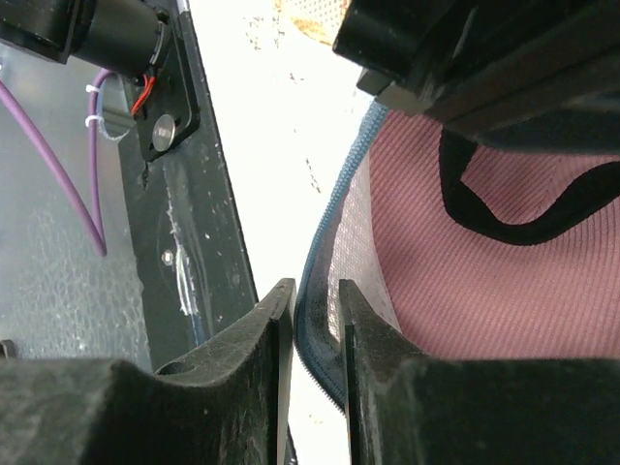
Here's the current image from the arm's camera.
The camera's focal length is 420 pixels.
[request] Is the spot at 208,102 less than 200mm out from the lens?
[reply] no
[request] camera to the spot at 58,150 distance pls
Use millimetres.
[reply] 492mm
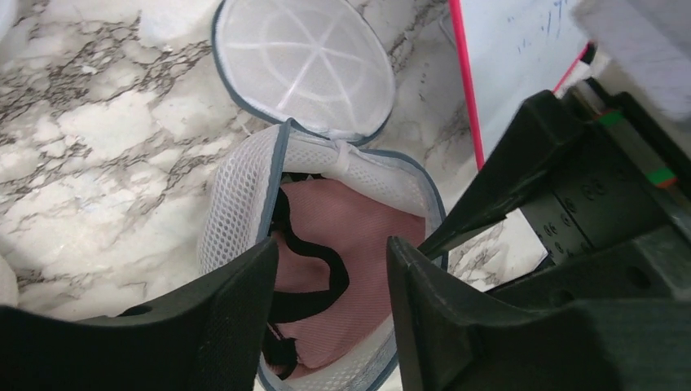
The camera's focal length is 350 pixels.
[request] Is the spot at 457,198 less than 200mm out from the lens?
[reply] no
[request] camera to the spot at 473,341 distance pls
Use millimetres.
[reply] 48mm
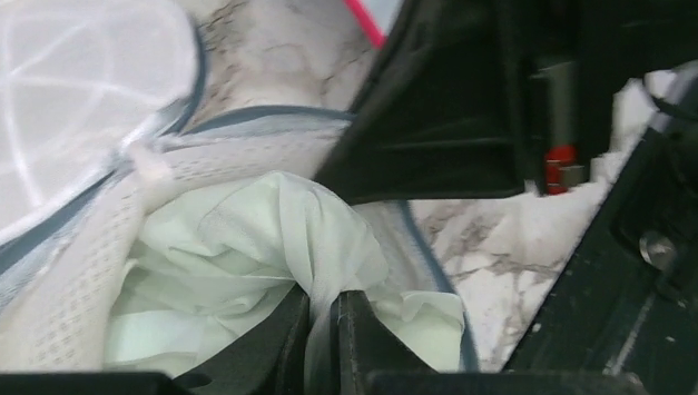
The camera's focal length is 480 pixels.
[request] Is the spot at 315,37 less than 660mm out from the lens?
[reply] yes
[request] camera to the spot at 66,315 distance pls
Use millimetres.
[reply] 129mm
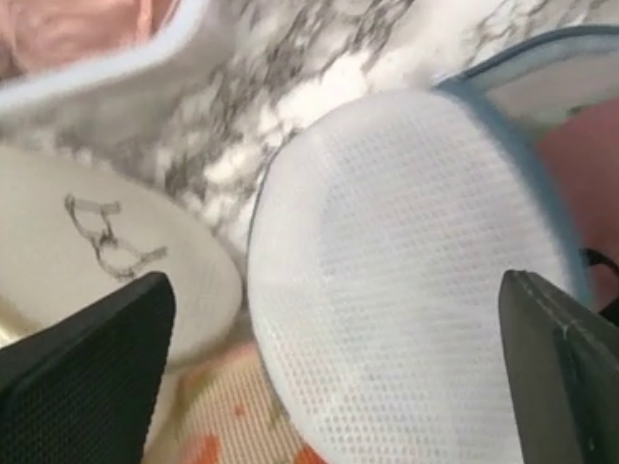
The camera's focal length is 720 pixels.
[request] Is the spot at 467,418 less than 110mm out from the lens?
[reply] no
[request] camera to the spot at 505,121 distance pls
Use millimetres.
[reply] 227mm
